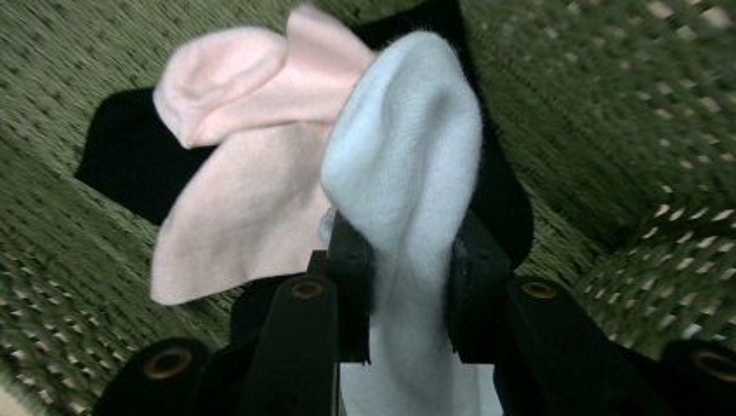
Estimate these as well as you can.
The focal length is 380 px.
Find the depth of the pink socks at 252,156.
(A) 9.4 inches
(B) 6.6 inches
B

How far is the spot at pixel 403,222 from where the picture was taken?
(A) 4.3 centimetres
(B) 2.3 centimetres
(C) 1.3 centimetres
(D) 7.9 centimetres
D

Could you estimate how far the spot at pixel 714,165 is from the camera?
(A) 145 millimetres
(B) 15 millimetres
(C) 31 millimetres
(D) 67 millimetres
A

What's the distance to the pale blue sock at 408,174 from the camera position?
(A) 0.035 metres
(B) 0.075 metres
B

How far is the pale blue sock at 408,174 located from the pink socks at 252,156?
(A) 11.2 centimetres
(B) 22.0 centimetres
A

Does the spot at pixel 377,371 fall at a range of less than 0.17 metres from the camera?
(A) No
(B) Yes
B

